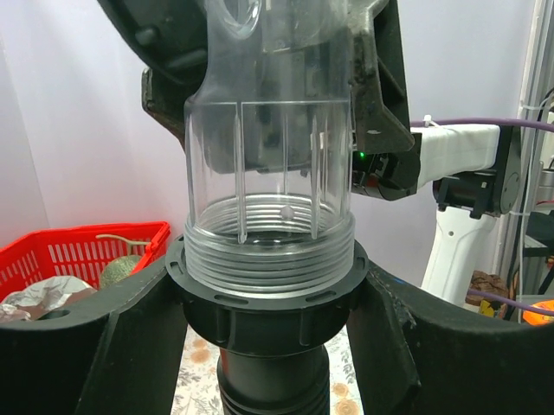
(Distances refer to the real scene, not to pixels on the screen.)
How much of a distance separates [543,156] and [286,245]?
0.776 metres

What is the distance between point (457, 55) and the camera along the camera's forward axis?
647 millimetres

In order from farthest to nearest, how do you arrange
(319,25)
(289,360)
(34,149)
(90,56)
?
(34,149), (90,56), (289,360), (319,25)

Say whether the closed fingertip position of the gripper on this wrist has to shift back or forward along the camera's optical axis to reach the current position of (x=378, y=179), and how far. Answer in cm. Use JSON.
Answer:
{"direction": "forward", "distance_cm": 12.8}

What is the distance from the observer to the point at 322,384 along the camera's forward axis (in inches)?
4.69

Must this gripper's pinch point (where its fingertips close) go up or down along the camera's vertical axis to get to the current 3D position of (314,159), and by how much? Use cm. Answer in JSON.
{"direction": "up", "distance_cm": 3.1}

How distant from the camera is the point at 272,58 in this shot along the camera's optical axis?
0.080m

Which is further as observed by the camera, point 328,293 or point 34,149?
point 34,149

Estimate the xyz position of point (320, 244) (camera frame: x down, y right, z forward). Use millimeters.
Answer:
(9, 14, 94)

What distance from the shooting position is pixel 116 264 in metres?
0.674

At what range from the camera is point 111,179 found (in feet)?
2.485

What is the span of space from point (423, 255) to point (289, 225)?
2.513 feet

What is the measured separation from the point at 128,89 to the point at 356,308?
71.8 cm

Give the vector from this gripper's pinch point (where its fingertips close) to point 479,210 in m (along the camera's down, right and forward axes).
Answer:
(-0.018, 0.272, 0.286)

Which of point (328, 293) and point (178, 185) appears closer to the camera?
point (328, 293)

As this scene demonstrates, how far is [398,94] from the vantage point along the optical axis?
147mm

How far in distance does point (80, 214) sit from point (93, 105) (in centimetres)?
25.7

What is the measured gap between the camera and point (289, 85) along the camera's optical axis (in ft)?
0.269

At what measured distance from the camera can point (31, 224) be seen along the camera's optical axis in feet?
2.490

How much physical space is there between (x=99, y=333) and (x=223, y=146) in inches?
1.99

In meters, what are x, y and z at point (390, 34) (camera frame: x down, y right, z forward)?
(-0.078, 0.054, 0.149)

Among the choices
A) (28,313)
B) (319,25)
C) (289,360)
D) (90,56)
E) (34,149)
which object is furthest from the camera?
(34,149)

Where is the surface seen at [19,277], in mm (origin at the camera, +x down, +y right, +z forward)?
(139, -517, 691)

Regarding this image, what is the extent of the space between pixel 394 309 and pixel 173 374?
7.9cm

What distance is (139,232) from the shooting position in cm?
76.0

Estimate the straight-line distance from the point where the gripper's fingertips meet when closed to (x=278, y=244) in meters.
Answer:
0.059
